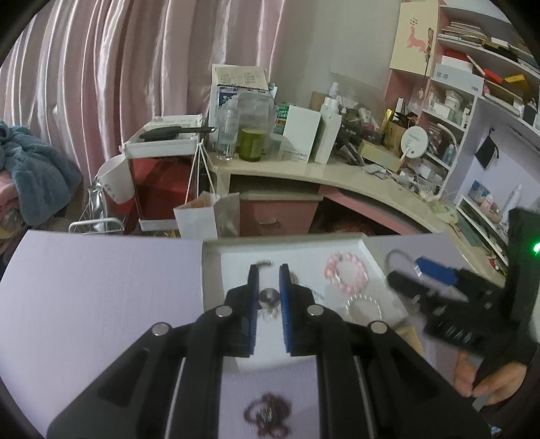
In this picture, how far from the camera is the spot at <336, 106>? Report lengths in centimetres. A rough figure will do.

77

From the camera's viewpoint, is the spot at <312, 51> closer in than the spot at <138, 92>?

No

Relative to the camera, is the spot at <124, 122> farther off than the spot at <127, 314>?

Yes

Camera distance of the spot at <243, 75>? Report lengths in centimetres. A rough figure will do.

58

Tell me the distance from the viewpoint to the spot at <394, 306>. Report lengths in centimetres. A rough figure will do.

28

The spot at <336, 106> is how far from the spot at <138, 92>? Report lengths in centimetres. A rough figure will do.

85

